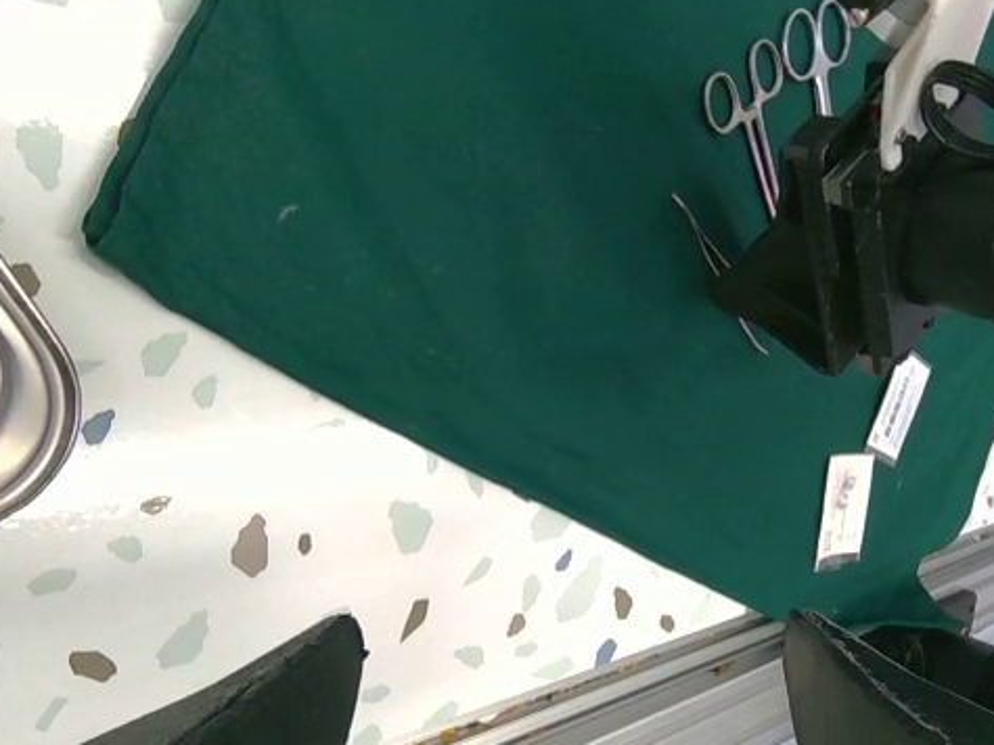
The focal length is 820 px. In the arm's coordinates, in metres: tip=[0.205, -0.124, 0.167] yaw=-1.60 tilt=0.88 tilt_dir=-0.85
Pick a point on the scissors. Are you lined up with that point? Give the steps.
Scissors: pixel (821, 68)
Spot straight below the gripper: (259, 451)
Gap right in the image ≈ 0.285 m
Gap up in the image ≈ 0.150 m
Image right, in the arm's axes = (cos(yaw), sin(yaw)) = (cos(-1.60), sin(-1.60)) = (-0.029, -1.000)
Image up, in the arm's axes = (-sin(yaw), cos(yaw)) = (1.000, -0.029)
Move = gap right · image right + gap up · image up = 0.285 · (-0.029, -1.000) + 0.150 · (1.000, -0.029) = (0.142, -0.289) m
Goal = tip + move = (0.205, -0.124) + (0.142, -0.289) = (0.347, -0.413) m
Distance to move = √(0.142² + (-0.289)²) = 0.322 m
Lined up (within 0.02 m)? 0.322 ≥ 0.02, so no
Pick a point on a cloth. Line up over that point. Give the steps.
Cloth: pixel (398, 183)
Spot straight below the gripper: (259, 451)
Gap right in the image ≈ 0.053 m
Gap up in the image ≈ 0.084 m
Image right, in the arm's axes = (cos(yaw), sin(yaw)) = (cos(-1.60), sin(-1.60)) = (-0.029, -1.000)
Image up, in the arm's axes = (-sin(yaw), cos(yaw)) = (1.000, -0.029)
Move = gap right · image right + gap up · image up = 0.053 · (-0.029, -1.000) + 0.084 · (1.000, -0.029) = (0.082, -0.055) m
Goal = tip + move = (0.205, -0.124) + (0.082, -0.055) = (0.287, -0.179) m
Distance to move = √(0.082² + (-0.055)²) = 0.099 m
Lined up already (within 0.02 m)? 0.099 ≥ 0.02, so no
